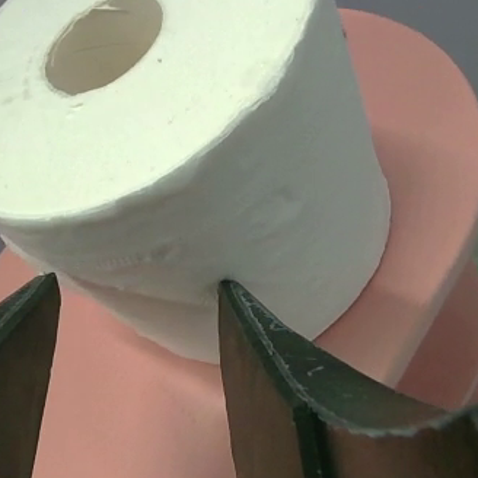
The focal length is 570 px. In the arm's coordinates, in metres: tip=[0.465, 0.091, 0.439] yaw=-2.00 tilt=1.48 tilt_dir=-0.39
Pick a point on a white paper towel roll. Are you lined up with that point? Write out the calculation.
White paper towel roll: at (150, 120)
Going straight down, the gripper lands at: (137, 290)
Offset right in the image ≈ 0.022 m
Offset up in the image ≈ 0.017 m
Image right, in the arm's axes = (cos(yaw), sin(yaw)) = (cos(-2.00), sin(-2.00)) = (-0.416, -0.909)
Image up, in the arm's axes = (-sin(yaw), cos(yaw)) = (0.909, -0.416)
Move = offset right × image right + offset up × image up = 0.022 × (-0.416, -0.909) + 0.017 × (0.909, -0.416) = (0.006, -0.027) m
Target = tip + move = (0.465, 0.091) + (0.006, -0.027) = (0.471, 0.064) m
Distance to move = √(0.006² + (-0.027)²) = 0.028 m
Lined up (within 0.02 m)? 0.028 ≥ 0.02, so no
